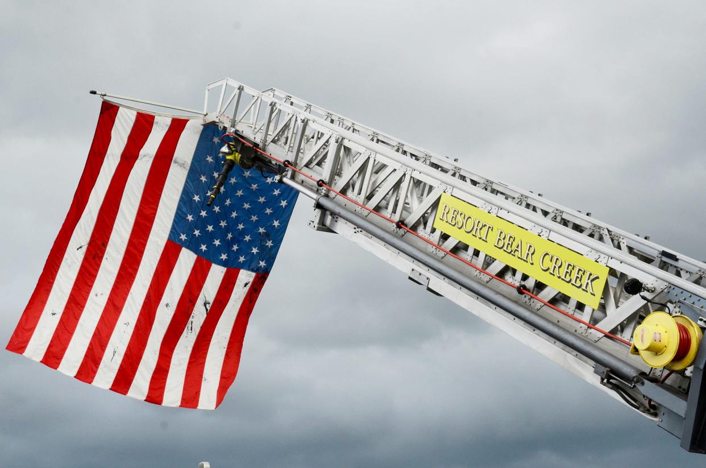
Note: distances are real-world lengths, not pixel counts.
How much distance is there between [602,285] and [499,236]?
56.7 inches

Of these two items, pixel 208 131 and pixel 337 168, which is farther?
pixel 208 131

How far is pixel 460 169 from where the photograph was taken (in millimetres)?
12172

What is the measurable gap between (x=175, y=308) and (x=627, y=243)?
933 centimetres

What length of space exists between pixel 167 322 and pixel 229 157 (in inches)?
155

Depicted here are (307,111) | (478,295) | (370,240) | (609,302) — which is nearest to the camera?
(609,302)

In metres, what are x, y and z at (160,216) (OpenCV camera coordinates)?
(-4.29, -0.38, 14.41)

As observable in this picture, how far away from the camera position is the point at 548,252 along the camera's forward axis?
7.60 m

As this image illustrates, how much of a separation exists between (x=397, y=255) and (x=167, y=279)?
6.76 m

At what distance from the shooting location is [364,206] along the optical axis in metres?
10.1

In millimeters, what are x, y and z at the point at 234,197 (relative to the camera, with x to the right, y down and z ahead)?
(-2730, -838, 14875)

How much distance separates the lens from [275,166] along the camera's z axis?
12664 mm

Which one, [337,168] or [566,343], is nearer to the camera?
[566,343]

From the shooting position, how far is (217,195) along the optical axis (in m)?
14.5

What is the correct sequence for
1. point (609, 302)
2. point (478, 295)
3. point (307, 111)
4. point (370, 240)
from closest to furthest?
1. point (609, 302)
2. point (478, 295)
3. point (370, 240)
4. point (307, 111)

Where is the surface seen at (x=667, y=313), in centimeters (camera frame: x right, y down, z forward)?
(305, 77, 627)

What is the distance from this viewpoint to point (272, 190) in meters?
15.2

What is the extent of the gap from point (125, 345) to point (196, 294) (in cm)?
182

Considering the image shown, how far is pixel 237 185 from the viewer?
48.8ft

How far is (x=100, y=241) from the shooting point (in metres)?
14.3

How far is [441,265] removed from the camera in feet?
28.9

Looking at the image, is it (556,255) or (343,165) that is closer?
(556,255)

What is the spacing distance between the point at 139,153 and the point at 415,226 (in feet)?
25.6
